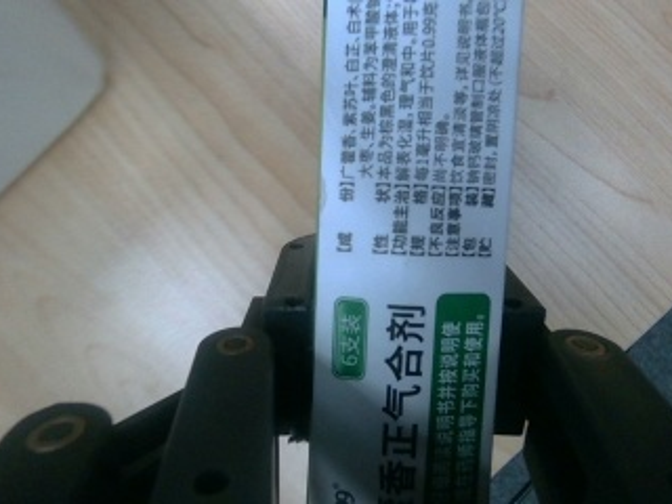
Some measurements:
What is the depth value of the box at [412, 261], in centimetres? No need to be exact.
7 centimetres
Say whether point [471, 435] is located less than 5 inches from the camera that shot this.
yes
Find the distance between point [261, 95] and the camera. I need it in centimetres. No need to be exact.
20 centimetres
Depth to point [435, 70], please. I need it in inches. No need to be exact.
3 inches
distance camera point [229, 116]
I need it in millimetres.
198 millimetres
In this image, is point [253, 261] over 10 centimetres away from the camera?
yes
